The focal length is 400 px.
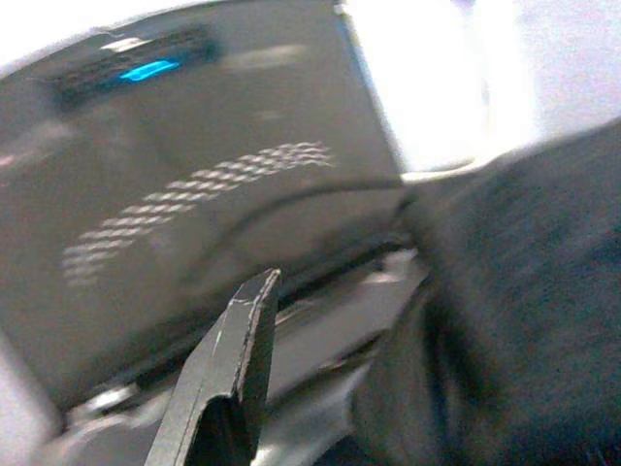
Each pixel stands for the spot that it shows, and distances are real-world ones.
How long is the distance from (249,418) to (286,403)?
0.382m

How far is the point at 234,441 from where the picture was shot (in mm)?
74

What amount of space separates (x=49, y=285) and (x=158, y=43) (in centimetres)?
23.9

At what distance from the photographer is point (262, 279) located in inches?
4.03

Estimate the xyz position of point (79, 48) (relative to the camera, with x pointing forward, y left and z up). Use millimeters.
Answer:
(338, 202, 158)

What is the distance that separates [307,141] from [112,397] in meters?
0.315

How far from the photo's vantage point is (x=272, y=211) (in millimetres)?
417

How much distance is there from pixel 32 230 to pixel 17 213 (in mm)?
18

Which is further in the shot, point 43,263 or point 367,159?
point 367,159

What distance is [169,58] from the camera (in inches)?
14.03

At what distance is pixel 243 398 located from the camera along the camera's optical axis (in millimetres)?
73

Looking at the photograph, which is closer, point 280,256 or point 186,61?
point 186,61

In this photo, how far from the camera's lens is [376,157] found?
17.15 inches

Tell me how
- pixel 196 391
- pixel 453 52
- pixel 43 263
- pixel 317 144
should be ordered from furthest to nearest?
1. pixel 453 52
2. pixel 317 144
3. pixel 43 263
4. pixel 196 391

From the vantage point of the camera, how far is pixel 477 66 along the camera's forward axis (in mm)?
631

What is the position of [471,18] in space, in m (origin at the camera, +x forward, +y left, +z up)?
(0.612, -0.245, 0.331)

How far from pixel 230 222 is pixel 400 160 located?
0.651 feet

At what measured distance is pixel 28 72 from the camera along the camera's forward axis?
32.7cm

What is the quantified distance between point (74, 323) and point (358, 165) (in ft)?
1.055

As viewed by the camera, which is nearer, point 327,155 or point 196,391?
point 196,391

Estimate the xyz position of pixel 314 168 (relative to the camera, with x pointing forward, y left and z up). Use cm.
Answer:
(42.1, -0.1, 6.7)

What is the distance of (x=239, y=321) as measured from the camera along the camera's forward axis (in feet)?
0.280

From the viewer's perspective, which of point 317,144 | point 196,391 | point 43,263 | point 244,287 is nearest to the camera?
point 196,391
